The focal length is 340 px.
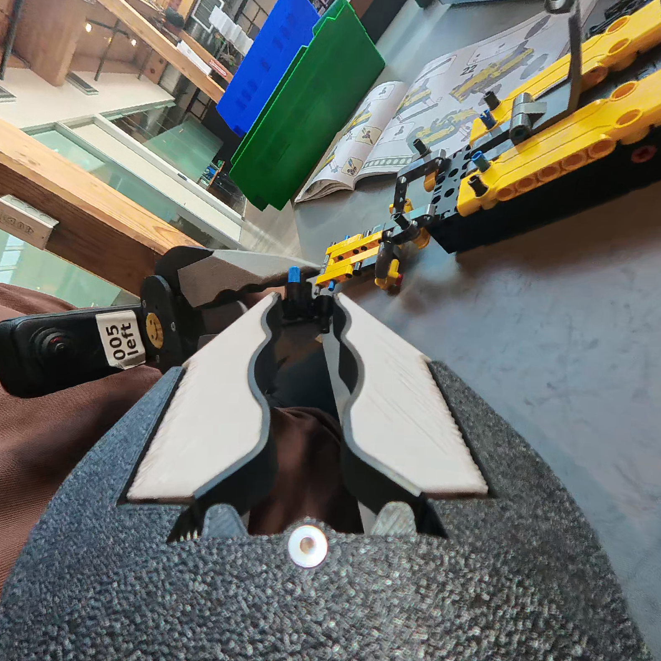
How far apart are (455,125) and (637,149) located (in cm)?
16.4

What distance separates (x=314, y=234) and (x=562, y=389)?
0.32 metres

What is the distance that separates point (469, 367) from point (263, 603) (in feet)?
0.44

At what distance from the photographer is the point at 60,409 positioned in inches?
8.67

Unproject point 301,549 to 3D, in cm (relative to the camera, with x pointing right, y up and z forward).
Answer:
(-0.5, -3.4, 5.2)

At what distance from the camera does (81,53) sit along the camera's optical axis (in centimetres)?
464.5

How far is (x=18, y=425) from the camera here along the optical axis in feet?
0.65

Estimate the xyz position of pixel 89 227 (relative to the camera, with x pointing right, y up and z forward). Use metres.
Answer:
(-0.595, 0.252, 0.788)

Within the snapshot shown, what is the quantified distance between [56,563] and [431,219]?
189mm

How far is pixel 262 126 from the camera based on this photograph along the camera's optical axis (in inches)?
19.58

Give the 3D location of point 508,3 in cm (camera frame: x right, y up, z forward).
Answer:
(15.1, 28.0, 29.8)

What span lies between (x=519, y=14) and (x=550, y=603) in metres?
0.38

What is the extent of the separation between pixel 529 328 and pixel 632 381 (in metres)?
0.04

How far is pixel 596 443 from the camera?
0.11m

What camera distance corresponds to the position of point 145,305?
0.752 feet

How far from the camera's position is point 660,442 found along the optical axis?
100mm

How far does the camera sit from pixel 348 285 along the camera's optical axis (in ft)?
0.91

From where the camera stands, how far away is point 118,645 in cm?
4.0
